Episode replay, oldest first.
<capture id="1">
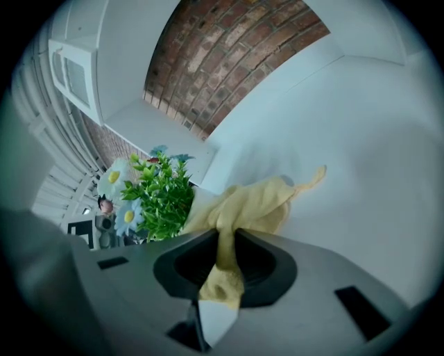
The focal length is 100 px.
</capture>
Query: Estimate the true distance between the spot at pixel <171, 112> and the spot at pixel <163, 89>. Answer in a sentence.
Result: The spot at pixel <171, 112> and the spot at pixel <163, 89> sit about 13.8 centimeters from each other.
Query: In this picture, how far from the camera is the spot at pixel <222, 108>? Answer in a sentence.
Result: Looking through the camera, the spot at pixel <222, 108> is about 44.6 centimeters away.
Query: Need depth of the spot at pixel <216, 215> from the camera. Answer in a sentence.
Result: The spot at pixel <216, 215> is at a depth of 11.3 centimeters.
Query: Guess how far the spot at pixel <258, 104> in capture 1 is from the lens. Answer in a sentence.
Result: The distance between the lens and the spot at pixel <258, 104> in capture 1 is 33.6 centimeters.
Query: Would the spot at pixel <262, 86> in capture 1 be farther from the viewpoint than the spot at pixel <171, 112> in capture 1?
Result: no
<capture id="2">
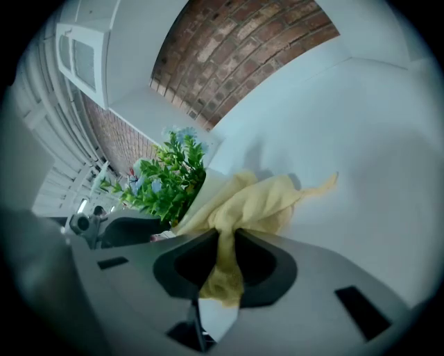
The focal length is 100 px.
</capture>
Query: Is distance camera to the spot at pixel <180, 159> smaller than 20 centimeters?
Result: yes
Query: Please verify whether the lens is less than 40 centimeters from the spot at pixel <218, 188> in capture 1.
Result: yes
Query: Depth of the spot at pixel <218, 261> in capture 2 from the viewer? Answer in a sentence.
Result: The spot at pixel <218, 261> in capture 2 is at a depth of 9.6 centimeters.
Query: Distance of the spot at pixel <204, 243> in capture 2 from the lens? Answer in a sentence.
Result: Looking through the camera, the spot at pixel <204, 243> in capture 2 is about 7.7 centimeters away.
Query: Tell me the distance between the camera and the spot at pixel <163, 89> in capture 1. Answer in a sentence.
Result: The scene depth at the spot at pixel <163, 89> in capture 1 is 39.3 centimeters.
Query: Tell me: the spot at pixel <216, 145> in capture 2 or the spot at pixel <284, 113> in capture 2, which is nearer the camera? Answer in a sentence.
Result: Of the spot at pixel <216, 145> in capture 2 and the spot at pixel <284, 113> in capture 2, the camera is closer to the spot at pixel <284, 113> in capture 2.
